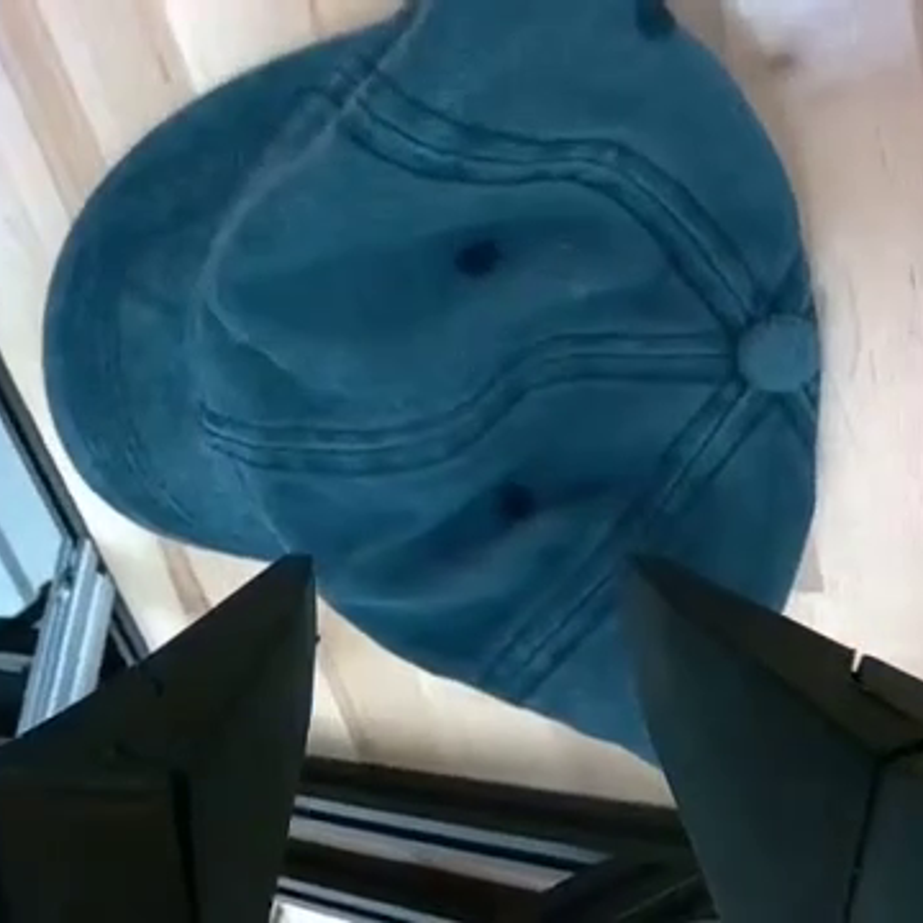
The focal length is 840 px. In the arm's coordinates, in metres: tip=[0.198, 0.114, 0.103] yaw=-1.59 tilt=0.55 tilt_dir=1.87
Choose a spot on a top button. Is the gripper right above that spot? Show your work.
Top button: at (780, 342)
Spot straight below the gripper: (678, 353)
Gap right in the picture ≈ 0.019 m
Gap up in the picture ≈ 0.005 m
Picture right, in the arm's axes = (cos(yaw), sin(yaw)) = (cos(-1.59), sin(-1.59)) = (-0.019, -1.000)
Picture up, in the arm's axes = (-sin(yaw), cos(yaw)) = (1.000, -0.019)
Move = gap right × picture right + gap up × picture up = 0.019 × (-0.019, -1.000) + 0.005 × (1.000, -0.019) = (0.005, -0.019) m
Target = tip + move = (0.198, 0.114) + (0.005, -0.019) = (0.203, 0.095) m
Distance to move = √(0.005² + (-0.019)²) = 0.01965 m
Lined up (within 0.02 m)? 0.01965 < 0.02, so yes
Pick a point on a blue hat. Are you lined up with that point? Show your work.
Blue hat: at (432, 357)
Spot straight below the gripper: (678, 353)
Gap right in the picture ≈ -0.044 m
Gap up in the picture ≈ 0.001 m
Picture right, in the arm's axes = (cos(yaw), sin(yaw)) = (cos(-1.59), sin(-1.59)) = (-0.019, -1.000)
Picture up, in the arm's axes = (-sin(yaw), cos(yaw)) = (1.000, -0.019)
Move = gap right × picture right + gap up × picture up = -0.044 × (-0.019, -1.000) + 0.001 × (1.000, -0.019) = (0.002, 0.044) m
Target = tip + move = (0.198, 0.114) + (0.002, 0.044) = (0.200, 0.158) m
Distance to move = √(0.002² + 0.044²) = 0.044 m
Lined up (within 0.02 m)? 0.044 ≥ 0.02, so no
